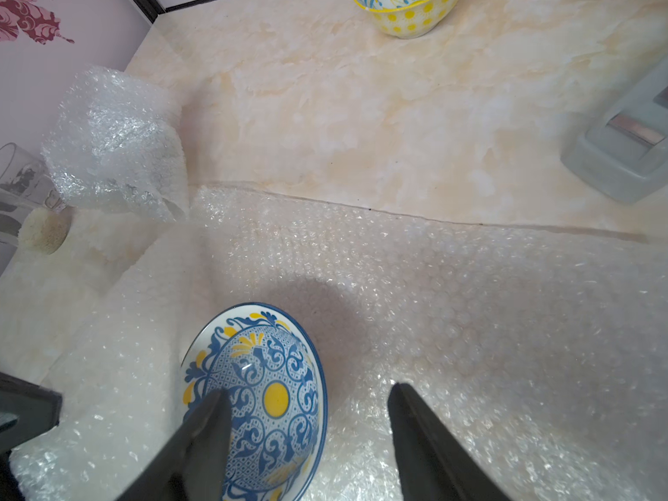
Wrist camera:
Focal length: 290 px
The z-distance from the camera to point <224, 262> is 308 mm.
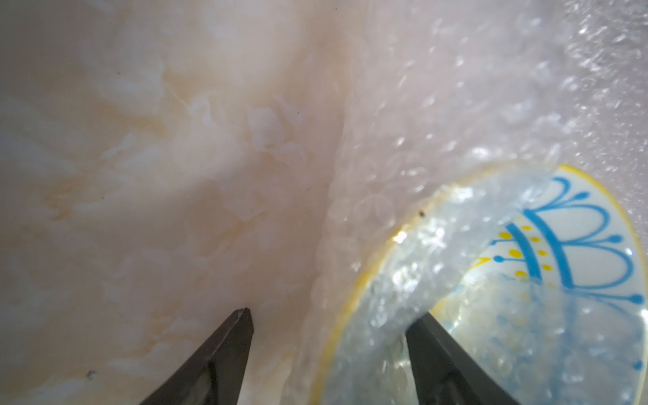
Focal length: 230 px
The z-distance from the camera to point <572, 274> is 84 mm.
